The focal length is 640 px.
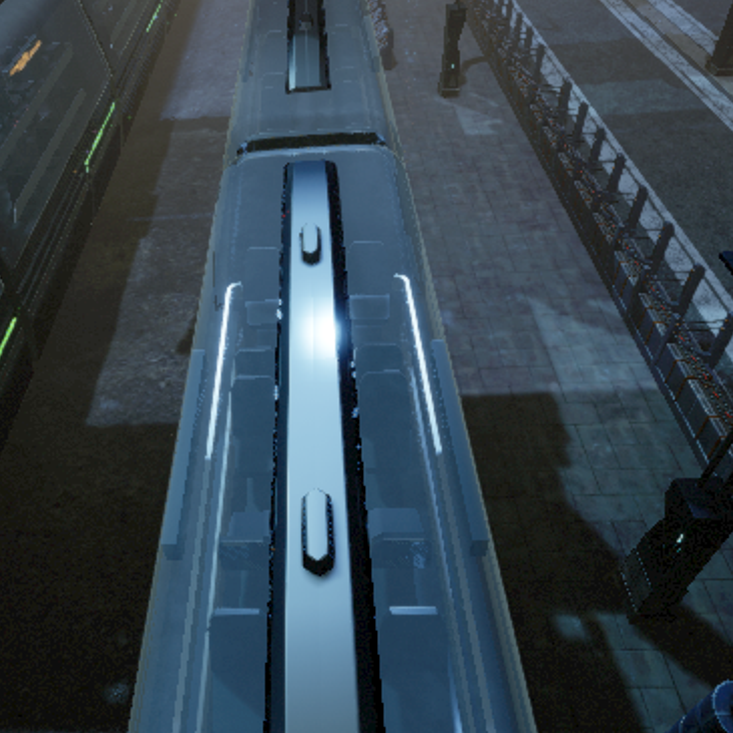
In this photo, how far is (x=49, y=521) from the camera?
1078 centimetres

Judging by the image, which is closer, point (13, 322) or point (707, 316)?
point (13, 322)

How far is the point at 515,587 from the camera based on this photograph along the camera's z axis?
930cm

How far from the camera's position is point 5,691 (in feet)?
29.8

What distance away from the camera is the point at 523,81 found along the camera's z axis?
56.2 ft

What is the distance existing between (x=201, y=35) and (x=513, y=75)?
14.5 metres

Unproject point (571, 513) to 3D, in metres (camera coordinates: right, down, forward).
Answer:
(2.84, 2.03, 10.05)

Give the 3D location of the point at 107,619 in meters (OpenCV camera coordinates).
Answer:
(-4.00, 3.83, 9.80)

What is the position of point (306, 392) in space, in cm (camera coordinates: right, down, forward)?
(-46, 17, 466)

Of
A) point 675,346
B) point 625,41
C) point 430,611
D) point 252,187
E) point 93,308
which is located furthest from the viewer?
point 625,41

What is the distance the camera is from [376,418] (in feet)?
20.7

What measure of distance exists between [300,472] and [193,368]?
201cm

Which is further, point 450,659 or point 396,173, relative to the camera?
point 396,173

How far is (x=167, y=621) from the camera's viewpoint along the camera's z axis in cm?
984

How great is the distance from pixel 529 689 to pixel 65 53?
14.7m

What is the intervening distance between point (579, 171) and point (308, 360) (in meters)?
11.4

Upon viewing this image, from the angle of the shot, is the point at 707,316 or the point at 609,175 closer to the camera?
the point at 707,316

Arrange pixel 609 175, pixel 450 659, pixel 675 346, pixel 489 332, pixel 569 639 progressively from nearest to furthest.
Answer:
pixel 450 659 → pixel 569 639 → pixel 675 346 → pixel 489 332 → pixel 609 175

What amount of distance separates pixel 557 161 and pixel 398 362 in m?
10.7

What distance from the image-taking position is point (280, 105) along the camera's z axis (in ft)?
33.3

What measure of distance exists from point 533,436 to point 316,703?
8017mm

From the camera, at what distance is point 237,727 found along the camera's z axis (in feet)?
15.5

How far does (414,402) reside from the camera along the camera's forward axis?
798cm
